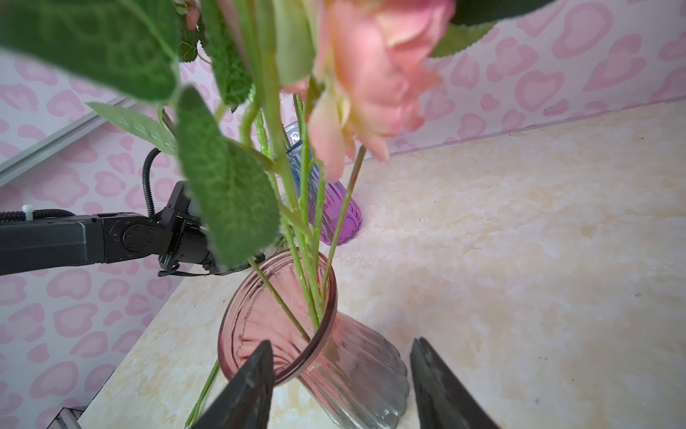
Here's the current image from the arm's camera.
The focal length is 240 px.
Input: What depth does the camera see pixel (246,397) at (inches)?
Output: Roughly 2.8 inches
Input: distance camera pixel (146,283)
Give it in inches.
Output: Roughly 27.1 inches
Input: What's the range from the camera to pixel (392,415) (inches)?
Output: Roughly 10.1 inches
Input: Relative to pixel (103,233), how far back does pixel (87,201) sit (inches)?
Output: Roughly 11.3 inches
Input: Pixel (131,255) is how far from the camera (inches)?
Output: Roughly 13.0 inches
